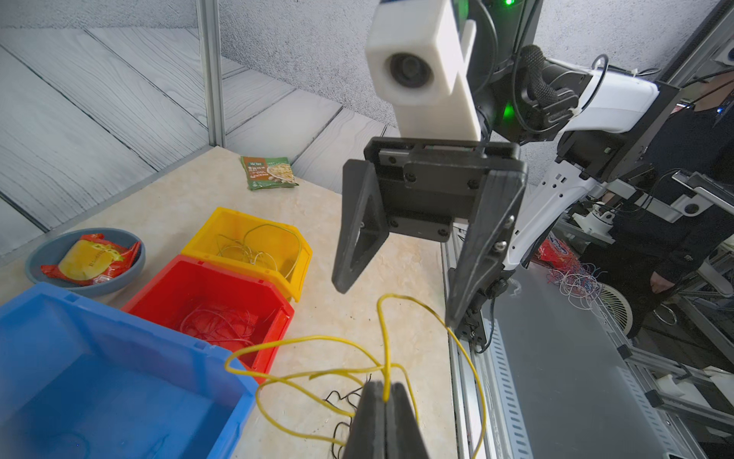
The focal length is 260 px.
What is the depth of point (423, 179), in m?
0.161
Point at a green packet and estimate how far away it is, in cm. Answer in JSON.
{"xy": [268, 171], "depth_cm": 69.6}
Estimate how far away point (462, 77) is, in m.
0.123
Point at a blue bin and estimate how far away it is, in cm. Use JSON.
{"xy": [113, 388], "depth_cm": 30.2}
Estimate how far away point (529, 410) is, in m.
0.466
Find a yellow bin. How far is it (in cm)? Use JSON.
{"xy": [253, 246], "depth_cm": 49.6}
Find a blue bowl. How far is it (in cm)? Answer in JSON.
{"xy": [116, 284], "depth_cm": 35.1}
